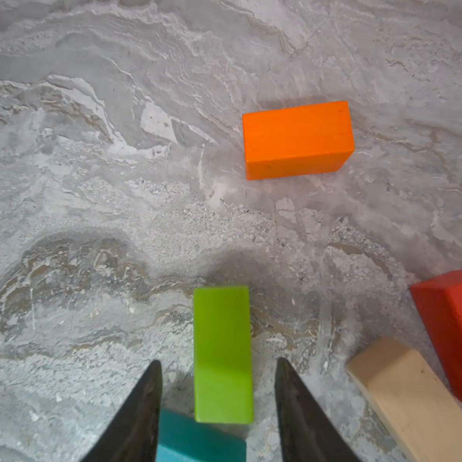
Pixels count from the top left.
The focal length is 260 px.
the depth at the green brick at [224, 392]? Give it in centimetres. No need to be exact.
13 cm
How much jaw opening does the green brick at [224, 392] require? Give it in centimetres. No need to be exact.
3 cm
